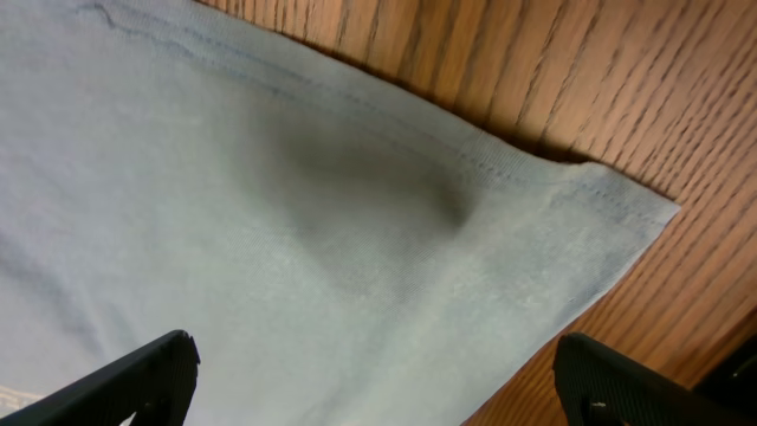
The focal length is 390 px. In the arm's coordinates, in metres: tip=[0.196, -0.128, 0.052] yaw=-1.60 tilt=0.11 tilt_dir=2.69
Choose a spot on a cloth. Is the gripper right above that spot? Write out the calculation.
Cloth: pixel (253, 202)
Spot straight below the gripper: (383, 220)
Error right in the picture: about -0.050 m
Error up in the picture: about 0.006 m
Picture right, in the arm's axes = (cos(yaw), sin(yaw)) = (cos(-1.60), sin(-1.60)) = (-0.029, -1.000)
Picture up, in the arm's axes = (-sin(yaw), cos(yaw)) = (1.000, -0.029)
Move = error right * picture right + error up * picture up = -0.050 * (-0.029, -1.000) + 0.006 * (1.000, -0.029) = (0.007, 0.050) m
New position = tip + move = (0.196, -0.128) + (0.007, 0.050) = (0.203, -0.078) m
Length of the move = sqrt(0.007^2 + 0.050^2) = 0.050 m
Lined up (within 0.02 m)? 0.050 >= 0.02, so no
